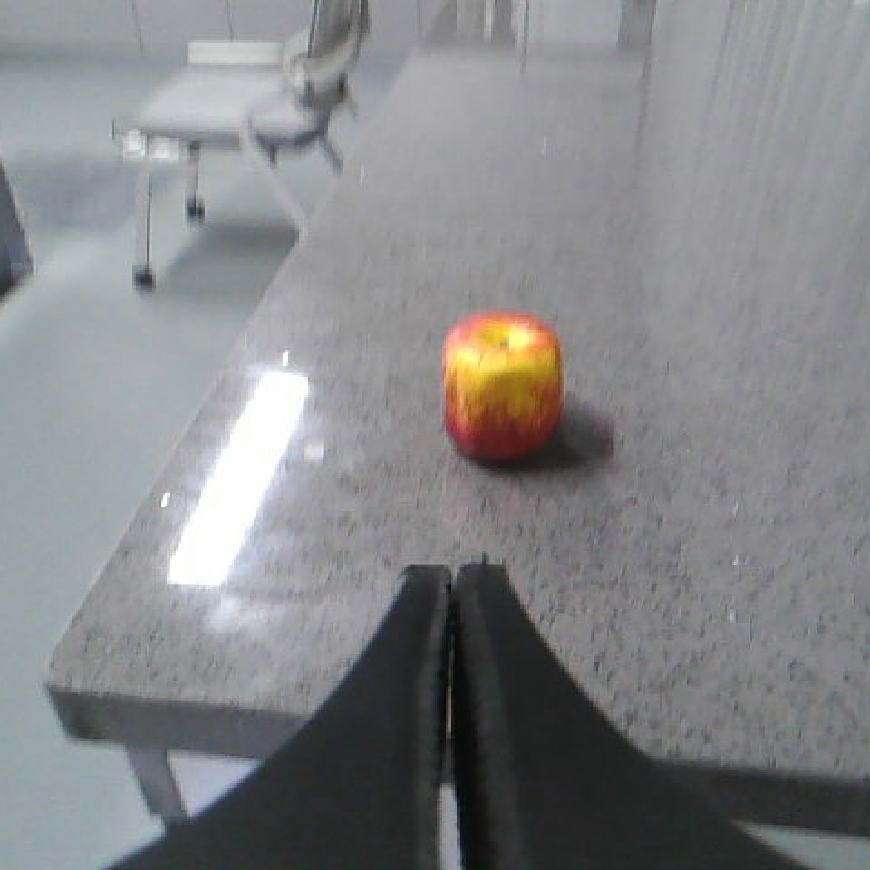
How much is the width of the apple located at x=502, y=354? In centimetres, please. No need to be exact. 6
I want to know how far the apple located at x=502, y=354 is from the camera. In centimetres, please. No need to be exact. 45
